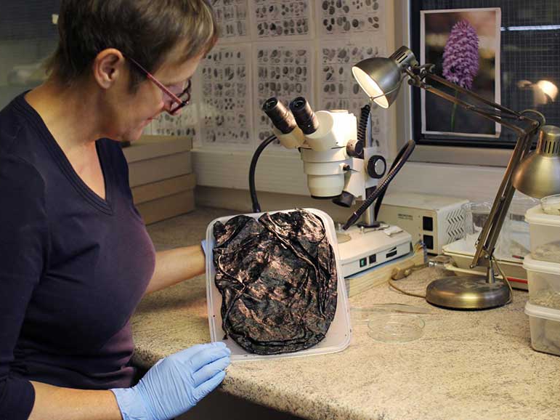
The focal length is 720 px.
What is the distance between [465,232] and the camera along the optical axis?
6.68 feet

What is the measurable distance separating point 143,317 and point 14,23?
1454mm

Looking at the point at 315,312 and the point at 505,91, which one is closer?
the point at 315,312

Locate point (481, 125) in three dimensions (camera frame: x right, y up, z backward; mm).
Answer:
(581, 243, -2066)

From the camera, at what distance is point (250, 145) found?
2590 millimetres

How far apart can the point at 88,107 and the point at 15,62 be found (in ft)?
5.03

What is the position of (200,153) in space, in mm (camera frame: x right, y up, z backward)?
(-303, 214, -2729)

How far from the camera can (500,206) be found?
160 centimetres

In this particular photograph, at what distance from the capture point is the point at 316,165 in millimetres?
1723

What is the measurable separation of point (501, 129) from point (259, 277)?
3.06 ft

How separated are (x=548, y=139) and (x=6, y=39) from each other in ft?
6.44

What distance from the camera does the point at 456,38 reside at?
2049 mm

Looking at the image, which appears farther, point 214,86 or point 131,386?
point 214,86

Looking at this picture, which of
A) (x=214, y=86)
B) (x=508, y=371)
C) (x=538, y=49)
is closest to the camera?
(x=508, y=371)

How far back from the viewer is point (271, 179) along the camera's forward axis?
2506mm

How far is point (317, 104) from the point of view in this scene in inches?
92.9

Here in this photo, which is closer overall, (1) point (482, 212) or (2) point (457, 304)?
(2) point (457, 304)

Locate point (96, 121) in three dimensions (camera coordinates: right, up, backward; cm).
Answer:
(-32, 16, -128)

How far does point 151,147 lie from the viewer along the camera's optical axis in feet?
8.30

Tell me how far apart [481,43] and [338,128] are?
60cm

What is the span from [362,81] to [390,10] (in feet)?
1.80

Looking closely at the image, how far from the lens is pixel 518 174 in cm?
144

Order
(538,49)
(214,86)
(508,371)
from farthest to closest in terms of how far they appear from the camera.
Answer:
(214,86) → (538,49) → (508,371)
